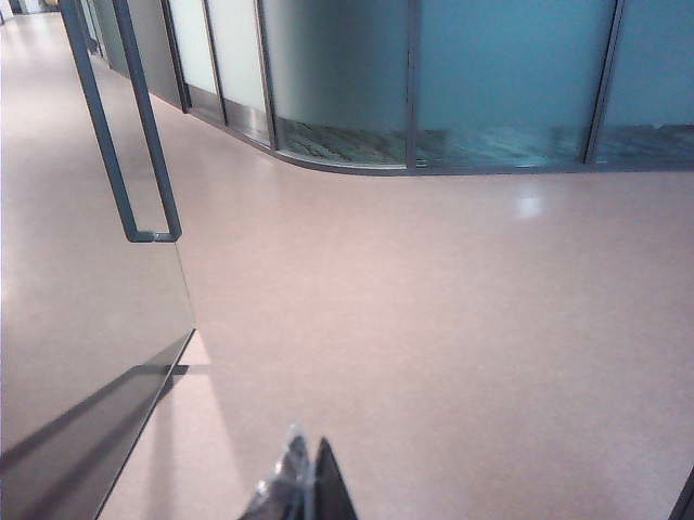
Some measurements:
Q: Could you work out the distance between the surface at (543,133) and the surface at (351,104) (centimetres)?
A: The Euclidean distance from the surface at (543,133) to the surface at (351,104) measures 96.2 centimetres.
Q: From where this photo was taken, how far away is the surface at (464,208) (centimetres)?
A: The surface at (464,208) appears at a camera distance of 225.8 centimetres.
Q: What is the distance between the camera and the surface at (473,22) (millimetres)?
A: The camera sees the surface at (473,22) at a depth of 2185 millimetres.
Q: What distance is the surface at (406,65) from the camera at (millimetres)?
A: The distance from the camera to the surface at (406,65) is 2301 millimetres.
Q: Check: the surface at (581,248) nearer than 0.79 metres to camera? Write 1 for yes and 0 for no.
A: 0
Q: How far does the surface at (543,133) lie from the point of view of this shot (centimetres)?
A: The depth of the surface at (543,133) is 244.9 centimetres.
